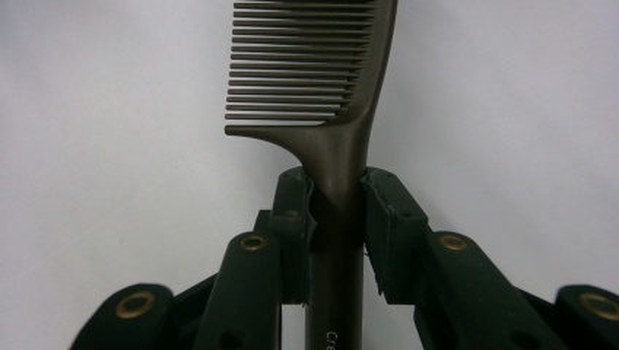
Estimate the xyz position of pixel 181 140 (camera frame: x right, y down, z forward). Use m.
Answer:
(-0.063, -0.017, 0.158)

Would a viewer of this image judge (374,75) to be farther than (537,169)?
No

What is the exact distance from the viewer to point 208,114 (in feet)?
0.522

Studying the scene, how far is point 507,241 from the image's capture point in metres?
0.134

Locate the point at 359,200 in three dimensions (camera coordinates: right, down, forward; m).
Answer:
(0.015, 0.008, 0.093)

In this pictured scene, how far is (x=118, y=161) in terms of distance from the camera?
0.159 m

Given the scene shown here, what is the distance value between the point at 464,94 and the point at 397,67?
1.32 inches

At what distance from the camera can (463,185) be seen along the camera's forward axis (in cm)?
14.0

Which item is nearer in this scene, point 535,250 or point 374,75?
point 374,75

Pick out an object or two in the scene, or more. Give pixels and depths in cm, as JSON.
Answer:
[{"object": "comb", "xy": [321, 80], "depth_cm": 9.1}]

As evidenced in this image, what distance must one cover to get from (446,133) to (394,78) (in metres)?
0.036

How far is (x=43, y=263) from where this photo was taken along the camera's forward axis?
15.3 centimetres

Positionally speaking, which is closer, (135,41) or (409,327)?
(409,327)

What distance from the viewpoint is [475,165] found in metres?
0.141

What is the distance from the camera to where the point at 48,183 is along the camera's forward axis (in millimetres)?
161

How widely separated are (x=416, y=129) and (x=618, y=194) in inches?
3.40

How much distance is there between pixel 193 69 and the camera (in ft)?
0.542
